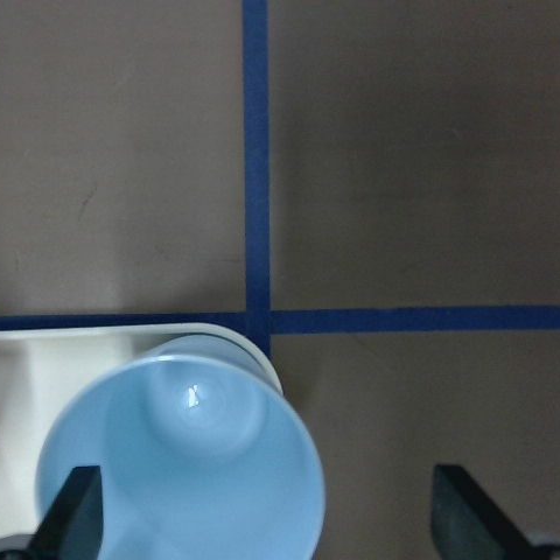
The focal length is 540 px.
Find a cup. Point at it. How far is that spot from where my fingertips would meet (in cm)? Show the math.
Where the fingertips would meet: at (272, 475), depth: about 16.0 cm
Cup: at (200, 446), depth: about 21.7 cm
Forward = object depth - fingertip depth = 21.7 - 16.0 = 5.7 cm
Right of the fingertips: about -2.5 cm
Down from the fingertips: about 0.9 cm
Straight-line distance = sqrt(forward^2 + right^2 + down^2) = sqrt(5.7^2 + (-2.5)^2 + 0.9^2) = 6.3 cm
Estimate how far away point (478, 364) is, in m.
0.220
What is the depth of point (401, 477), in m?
0.225
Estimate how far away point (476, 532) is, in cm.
11.9
